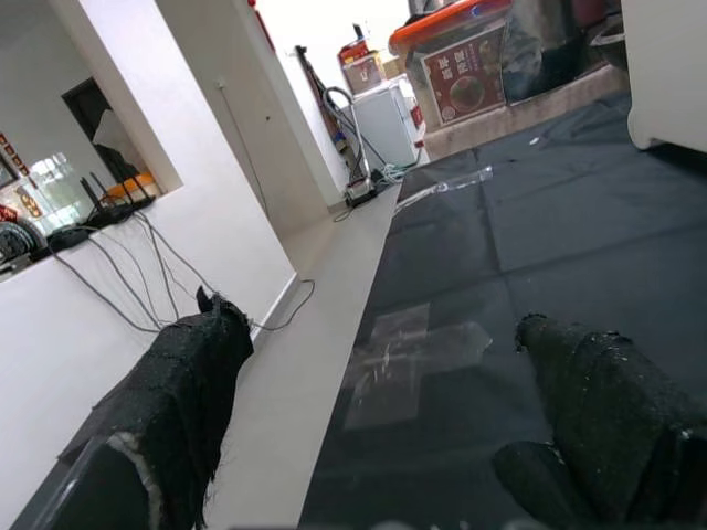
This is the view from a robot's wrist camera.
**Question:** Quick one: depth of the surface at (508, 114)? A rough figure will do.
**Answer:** That's 44 inches.

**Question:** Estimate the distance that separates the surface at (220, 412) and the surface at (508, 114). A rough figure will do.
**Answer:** approx 47 inches

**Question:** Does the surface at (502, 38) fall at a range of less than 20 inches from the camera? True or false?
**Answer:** false

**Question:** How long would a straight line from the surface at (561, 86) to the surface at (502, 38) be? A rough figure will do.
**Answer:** Close to 7 inches.

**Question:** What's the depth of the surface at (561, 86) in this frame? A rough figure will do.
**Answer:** Its depth is about 43 inches.

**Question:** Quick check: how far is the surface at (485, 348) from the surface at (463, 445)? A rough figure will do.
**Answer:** It comes to 3 inches.

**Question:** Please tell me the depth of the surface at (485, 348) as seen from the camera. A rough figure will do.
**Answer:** It's 13 inches away.

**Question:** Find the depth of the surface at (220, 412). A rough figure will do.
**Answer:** I'd estimate 3 inches.

